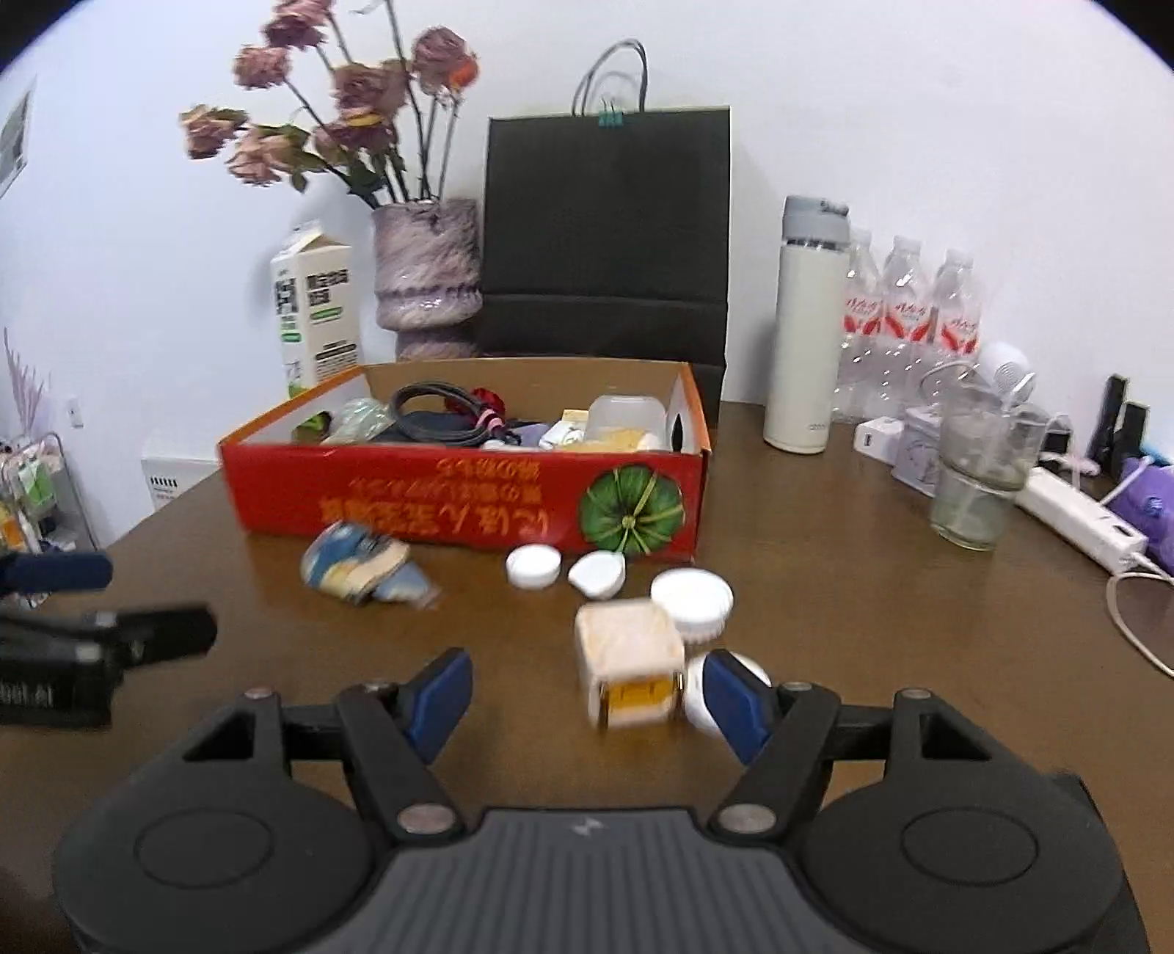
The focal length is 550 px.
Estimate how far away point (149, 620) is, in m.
0.12
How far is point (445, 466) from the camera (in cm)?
29.2
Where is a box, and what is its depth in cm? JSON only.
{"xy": [413, 492], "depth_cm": 30.5}
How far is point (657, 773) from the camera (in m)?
0.19
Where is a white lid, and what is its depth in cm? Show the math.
Pixel: (532, 568)
Edge pixels: (505, 566), (560, 566)
Size in pixels = 560 - 505 = 55 px
True size: about 3.0 cm
Depth = focal length * true size / size in pixels = 550 * 3.0 / 55 = 30.0 cm
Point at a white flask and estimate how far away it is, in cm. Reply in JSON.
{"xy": [813, 260], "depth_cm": 38.8}
